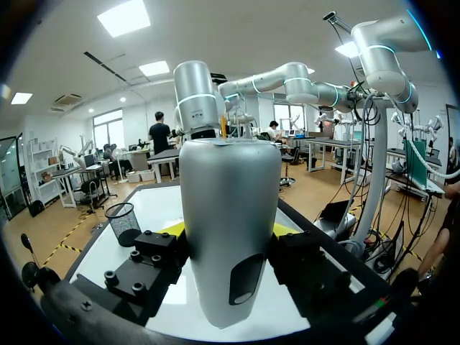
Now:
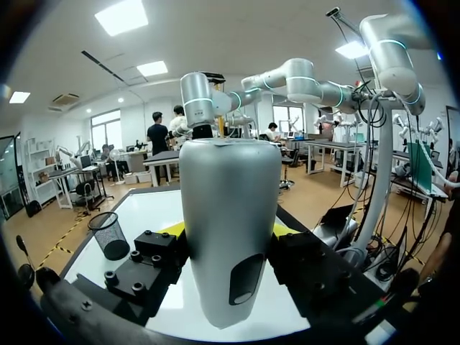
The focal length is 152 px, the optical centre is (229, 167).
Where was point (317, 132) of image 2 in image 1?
[317, 130]
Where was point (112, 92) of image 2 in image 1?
[114, 92]
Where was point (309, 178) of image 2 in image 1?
[310, 175]
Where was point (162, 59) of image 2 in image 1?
[164, 59]
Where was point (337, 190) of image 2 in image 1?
[337, 187]
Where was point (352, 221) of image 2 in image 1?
[350, 216]
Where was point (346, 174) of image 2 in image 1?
[346, 171]
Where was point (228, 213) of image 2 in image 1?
moved
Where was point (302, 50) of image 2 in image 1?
[303, 49]
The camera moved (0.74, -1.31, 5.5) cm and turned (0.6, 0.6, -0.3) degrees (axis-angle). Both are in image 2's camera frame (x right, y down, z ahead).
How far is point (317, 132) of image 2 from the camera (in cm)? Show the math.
Same point in image 1: (317, 130)
Lens distortion: too large to triangulate
Estimated depth ≈ 511.5 cm
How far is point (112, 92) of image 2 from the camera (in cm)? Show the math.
Same point in image 1: (114, 92)
Lens distortion: too large to triangulate
Estimated depth ≈ 285.0 cm
